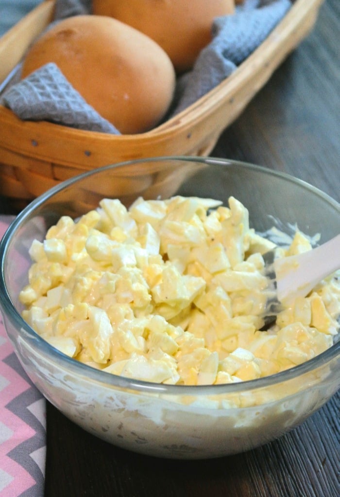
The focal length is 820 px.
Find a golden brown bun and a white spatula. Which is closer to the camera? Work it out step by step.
Golden brown bun: pixel (110, 69), depth ~ 56.7 cm
White spatula: pixel (297, 275), depth ~ 45.7 cm
Depths: 45.7 < 56.7
Closer to the camera: white spatula
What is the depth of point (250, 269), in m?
0.470
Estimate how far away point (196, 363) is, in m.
0.417
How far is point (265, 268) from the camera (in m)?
0.477
